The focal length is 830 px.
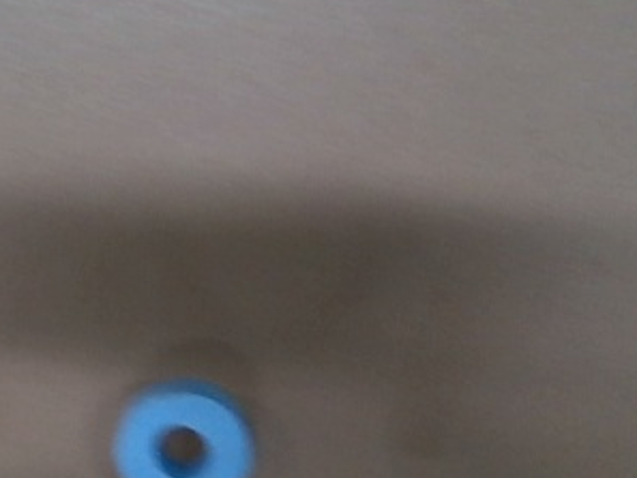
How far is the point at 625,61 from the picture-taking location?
153 mm

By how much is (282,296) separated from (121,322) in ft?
0.10

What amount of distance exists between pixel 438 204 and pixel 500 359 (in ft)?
0.11

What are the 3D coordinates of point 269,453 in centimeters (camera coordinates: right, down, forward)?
(-1.0, 4.2, 16.1)

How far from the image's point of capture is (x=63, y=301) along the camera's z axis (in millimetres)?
150

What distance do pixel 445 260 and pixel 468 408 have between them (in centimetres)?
3.0

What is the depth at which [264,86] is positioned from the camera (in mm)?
146

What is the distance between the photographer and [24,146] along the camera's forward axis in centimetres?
14.3

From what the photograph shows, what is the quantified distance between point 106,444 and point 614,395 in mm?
98

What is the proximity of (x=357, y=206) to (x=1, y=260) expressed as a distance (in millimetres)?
66

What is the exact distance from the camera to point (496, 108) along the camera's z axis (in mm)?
152

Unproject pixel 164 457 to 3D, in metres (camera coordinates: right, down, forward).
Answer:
(-0.030, 0.042, 0.155)

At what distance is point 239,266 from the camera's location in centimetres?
15.2

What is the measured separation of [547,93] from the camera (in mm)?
153

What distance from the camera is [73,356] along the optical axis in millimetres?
152

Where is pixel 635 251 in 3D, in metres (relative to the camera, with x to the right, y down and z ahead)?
(0.057, 0.003, 0.161)

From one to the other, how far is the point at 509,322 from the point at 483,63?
0.05 meters

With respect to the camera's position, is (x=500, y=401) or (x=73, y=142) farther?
(x=500, y=401)

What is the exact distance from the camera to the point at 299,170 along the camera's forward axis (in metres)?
0.15

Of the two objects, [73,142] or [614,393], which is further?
[614,393]
